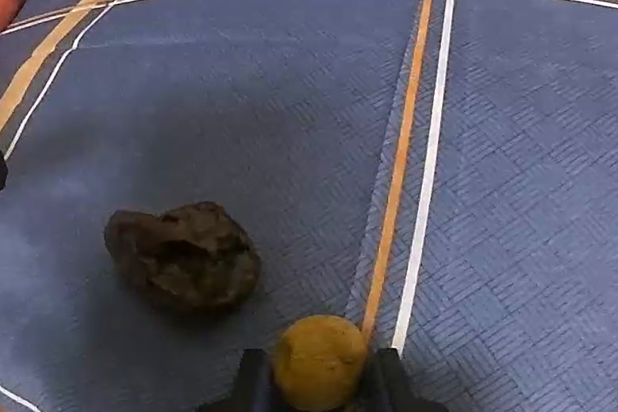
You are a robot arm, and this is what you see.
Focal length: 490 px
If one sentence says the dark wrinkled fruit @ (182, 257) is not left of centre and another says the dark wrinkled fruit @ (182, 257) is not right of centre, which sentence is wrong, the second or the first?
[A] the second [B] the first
[B]

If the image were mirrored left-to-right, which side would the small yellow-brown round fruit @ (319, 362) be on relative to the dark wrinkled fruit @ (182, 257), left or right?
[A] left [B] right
[A]

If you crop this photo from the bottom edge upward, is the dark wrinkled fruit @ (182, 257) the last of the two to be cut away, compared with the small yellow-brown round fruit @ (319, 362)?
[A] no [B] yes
[B]

